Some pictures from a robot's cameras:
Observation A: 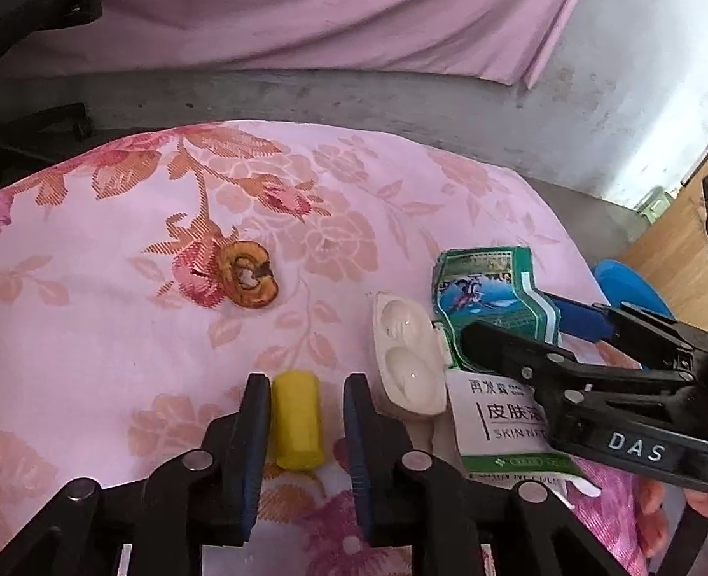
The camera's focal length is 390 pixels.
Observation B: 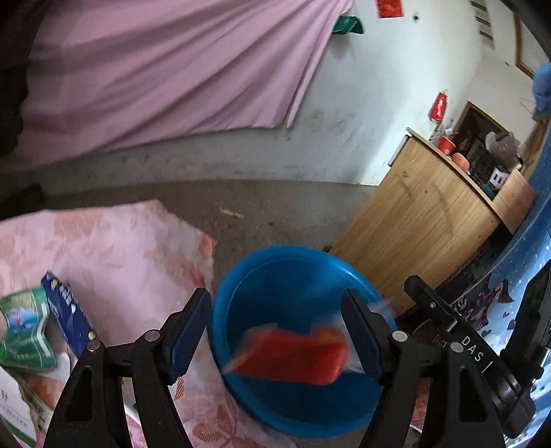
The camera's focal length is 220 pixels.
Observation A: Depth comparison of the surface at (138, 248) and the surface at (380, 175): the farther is the surface at (380, 175).
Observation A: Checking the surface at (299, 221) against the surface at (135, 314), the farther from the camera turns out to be the surface at (299, 221).
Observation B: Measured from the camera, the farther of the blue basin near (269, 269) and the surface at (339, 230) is the surface at (339, 230).
